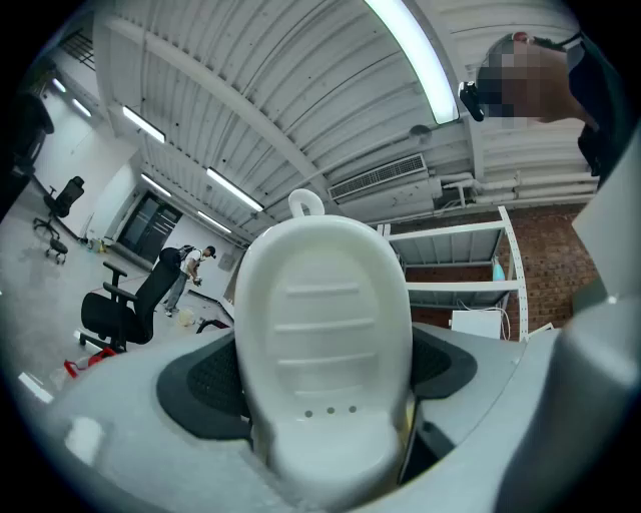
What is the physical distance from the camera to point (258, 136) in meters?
1.59

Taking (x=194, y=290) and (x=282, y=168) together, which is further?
(x=194, y=290)

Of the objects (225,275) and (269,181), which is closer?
(269,181)

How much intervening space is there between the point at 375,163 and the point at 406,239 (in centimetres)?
108.0

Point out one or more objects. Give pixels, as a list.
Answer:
- soap dish (323,331)

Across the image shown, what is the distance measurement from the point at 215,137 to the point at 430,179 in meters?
2.89

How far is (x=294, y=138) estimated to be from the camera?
1558 mm

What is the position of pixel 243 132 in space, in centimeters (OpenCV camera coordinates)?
(-104.5, -158.1, 155.9)

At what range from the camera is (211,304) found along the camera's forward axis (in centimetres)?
398.6

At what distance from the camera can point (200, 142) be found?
1.76 meters

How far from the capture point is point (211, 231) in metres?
4.33

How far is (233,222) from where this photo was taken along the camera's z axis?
4.19 meters

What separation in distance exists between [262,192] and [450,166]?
2.91m

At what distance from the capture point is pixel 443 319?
3.575 ft

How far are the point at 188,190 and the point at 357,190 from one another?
4.48 meters

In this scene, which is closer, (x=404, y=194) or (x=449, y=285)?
(x=449, y=285)

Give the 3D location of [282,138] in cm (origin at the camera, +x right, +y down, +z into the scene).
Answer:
(-46.0, -131.5, 148.7)

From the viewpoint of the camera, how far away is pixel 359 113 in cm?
112.4
